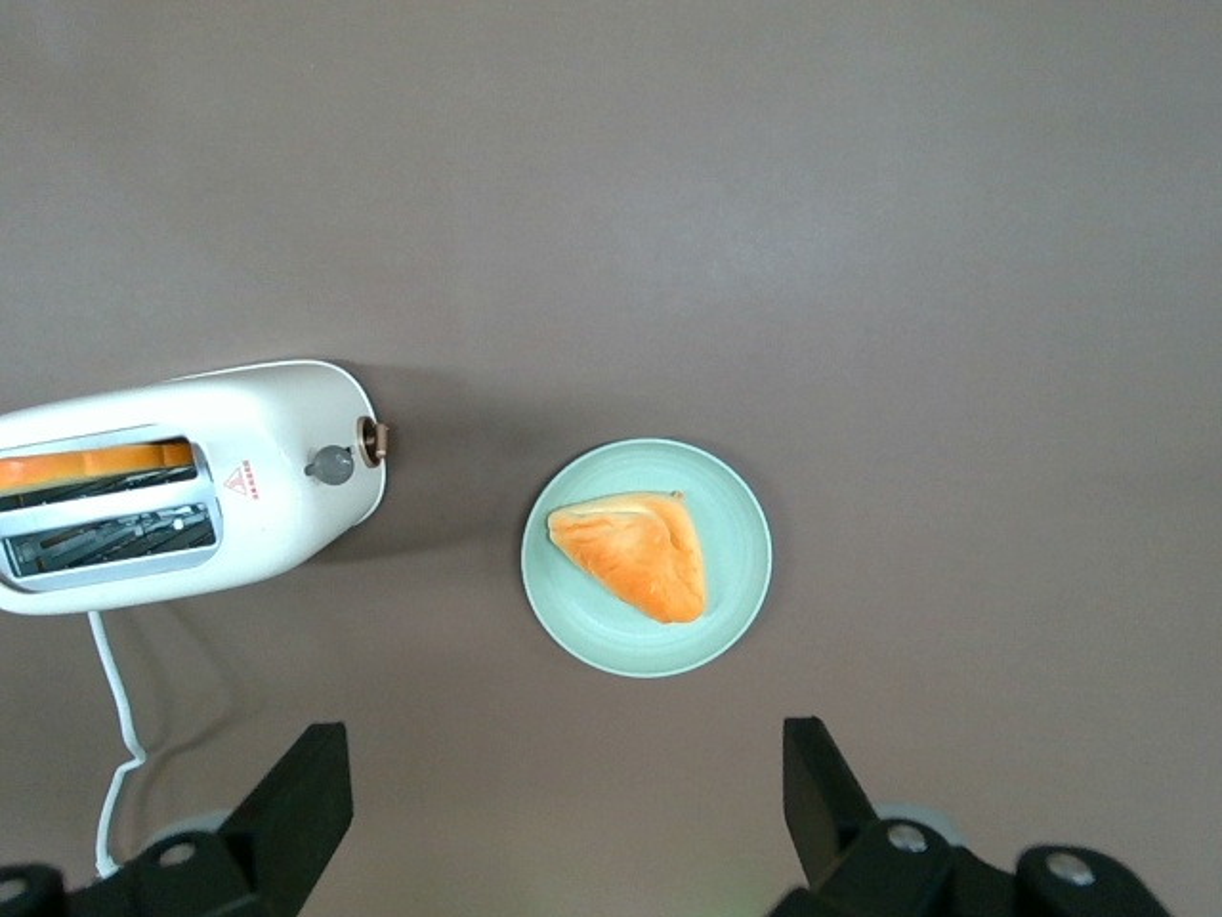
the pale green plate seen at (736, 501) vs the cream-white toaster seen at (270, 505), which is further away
The more distant is the pale green plate.
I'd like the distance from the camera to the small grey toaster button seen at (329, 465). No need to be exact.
About 444 mm from the camera.
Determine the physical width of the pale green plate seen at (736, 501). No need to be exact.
Best guess: 201 mm.
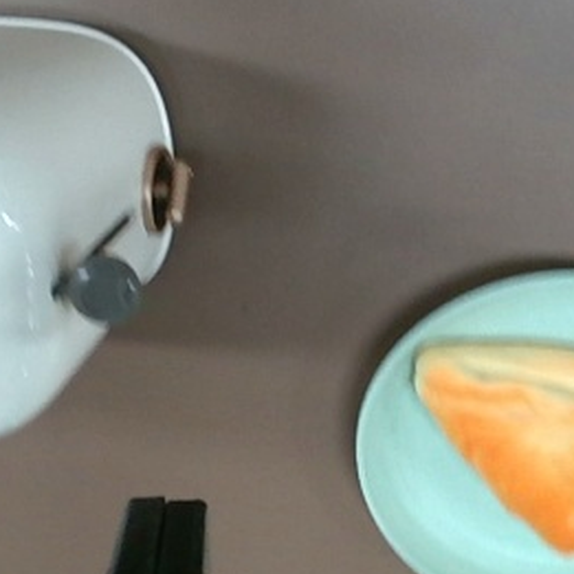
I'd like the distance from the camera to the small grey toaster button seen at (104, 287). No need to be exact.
About 272 mm from the camera.
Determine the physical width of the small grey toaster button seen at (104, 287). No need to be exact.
Best guess: 23 mm.
